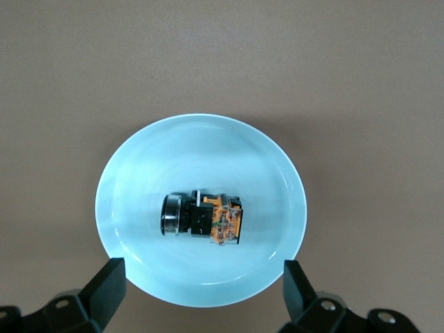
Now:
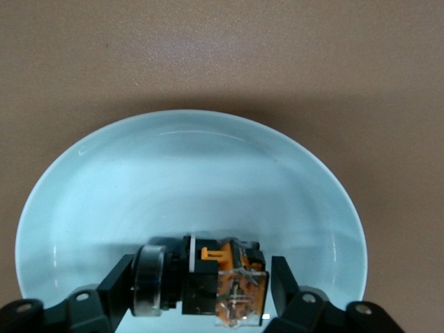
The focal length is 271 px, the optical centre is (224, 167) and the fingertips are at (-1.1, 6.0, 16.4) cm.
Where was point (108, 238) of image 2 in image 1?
[147, 193]
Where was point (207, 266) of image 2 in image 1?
[206, 204]
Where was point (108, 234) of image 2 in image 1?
[147, 191]
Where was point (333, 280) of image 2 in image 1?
[289, 226]
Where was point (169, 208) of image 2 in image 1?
[186, 174]
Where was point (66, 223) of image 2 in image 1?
[122, 184]
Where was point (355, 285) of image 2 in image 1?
[301, 227]
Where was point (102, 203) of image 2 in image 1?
[145, 171]
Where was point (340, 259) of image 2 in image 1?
[292, 212]
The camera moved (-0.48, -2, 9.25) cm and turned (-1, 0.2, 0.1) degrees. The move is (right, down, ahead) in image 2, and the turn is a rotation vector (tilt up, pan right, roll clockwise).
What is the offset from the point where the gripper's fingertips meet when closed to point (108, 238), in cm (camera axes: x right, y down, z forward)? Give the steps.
In image 1: (147, 193)
Lens distortion: small
With the camera's turn undone = (147, 193) rotated by (1, -0.2, -0.1) degrees = (146, 188)
Disparity in y = 188 − 238 = -50 px
Pixels from centre = 188 − 167 = 21 px
Depth = (focal length × move down − pixels from centre × move ahead) / disparity = (271 × (-2) − 21 × 9.25) / (-50) = (-542 − 194.25) / (-50) = -736.25 / (-50) = 14.7 cm
Right of the camera = (x − centre x) × depth / focal length = (108 − 224) × 14.7 / 271 = -6.3 cm
Down from the camera = (y − centre y) × depth / focal length = (238 − 167) × 14.7 / 271 = 3.9 cm
Offset = (right, down, depth) − fingertips = (-6.3, 3.9, 14.7) − (-1.1, 6.0, 16.4) = (-5.2, -2.1, -1.7) cm
Between the fingers? no
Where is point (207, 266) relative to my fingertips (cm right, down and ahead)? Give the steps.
In image 1: (206, 204)
Lens distortion: small
With the camera's turn undone = (206, 204) rotated by (1, -0.2, -0.1) degrees = (205, 199)
Disparity in y = 199 − 266 = -67 px
Pixels from centre = 199 − 167 = 32 px
Depth = (focal length × move down − pixels from centre × move ahead) / disparity = (271 × (-2) − 32 × 9.25) / (-67) = (-542 − 296) / (-67) = -838 / (-67) = 12.5 cm
Right of the camera = (x − centre x) × depth / focal length = (207 − 224) × 12.5 / 271 = -0.8 cm
Down from the camera = (y − centre y) × depth / focal length = (266 − 167) × 12.5 / 271 = 4.6 cm
Offset = (right, down, depth) − fingertips = (-0.8, 4.6, 12.5) − (-1.1, 6.0, 16.4) = (0.3, -1.4, -3.9) cm
Between the fingers? no
